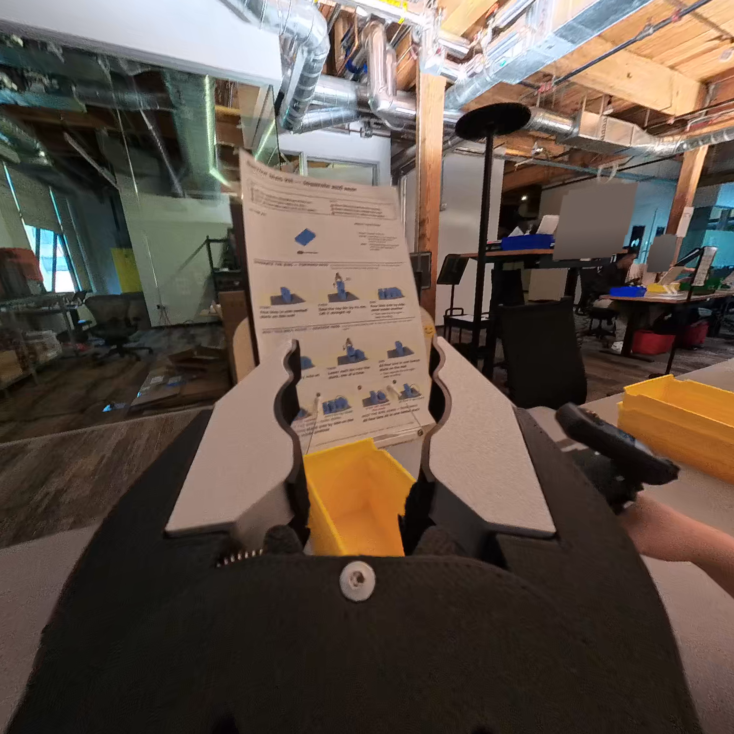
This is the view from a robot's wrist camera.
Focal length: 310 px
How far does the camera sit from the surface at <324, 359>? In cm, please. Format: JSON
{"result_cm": 47.5}
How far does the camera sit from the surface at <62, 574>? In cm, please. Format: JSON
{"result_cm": 42.4}
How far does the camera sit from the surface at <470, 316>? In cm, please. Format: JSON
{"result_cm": 273.2}
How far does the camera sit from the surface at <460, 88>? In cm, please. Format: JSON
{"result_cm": 286.1}
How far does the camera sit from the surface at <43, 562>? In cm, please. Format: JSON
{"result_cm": 44.2}
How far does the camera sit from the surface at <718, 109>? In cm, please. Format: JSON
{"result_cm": 419.9}
